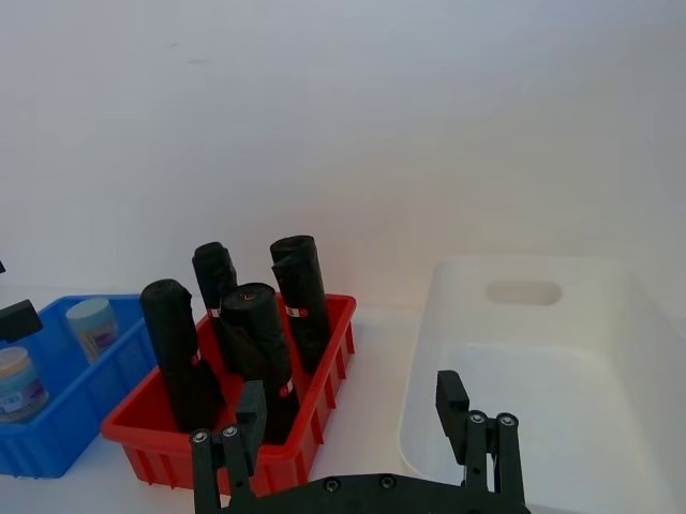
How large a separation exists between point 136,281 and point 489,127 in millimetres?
607

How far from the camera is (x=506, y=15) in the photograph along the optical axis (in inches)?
17.02

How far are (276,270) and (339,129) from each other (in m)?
0.209

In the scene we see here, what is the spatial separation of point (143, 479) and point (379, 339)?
0.300 m

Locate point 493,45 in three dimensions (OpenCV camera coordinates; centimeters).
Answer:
(16.2, -22.6, 44.6)

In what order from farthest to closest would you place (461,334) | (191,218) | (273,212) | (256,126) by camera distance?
(191,218) → (273,212) → (256,126) → (461,334)

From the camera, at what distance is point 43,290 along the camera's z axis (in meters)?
0.777

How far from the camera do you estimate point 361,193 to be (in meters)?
0.555

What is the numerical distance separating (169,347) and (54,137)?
1.543 feet

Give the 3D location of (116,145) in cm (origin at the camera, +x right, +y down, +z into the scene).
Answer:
(-33.1, -16.6, 61.7)

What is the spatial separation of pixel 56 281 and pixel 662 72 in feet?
3.121

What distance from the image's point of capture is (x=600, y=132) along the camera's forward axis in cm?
45.4

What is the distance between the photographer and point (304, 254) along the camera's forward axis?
1.401 ft

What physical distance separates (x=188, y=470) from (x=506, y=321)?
0.362 m

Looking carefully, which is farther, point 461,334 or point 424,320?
point 461,334

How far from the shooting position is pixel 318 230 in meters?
0.595

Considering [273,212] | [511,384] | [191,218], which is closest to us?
[511,384]

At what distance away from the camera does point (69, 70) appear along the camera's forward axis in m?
0.586

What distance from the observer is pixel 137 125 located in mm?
596

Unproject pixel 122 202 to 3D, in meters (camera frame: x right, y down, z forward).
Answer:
(-0.343, -0.086, 0.659)

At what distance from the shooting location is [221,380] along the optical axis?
1.631 ft

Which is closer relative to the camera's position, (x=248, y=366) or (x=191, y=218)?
(x=248, y=366)
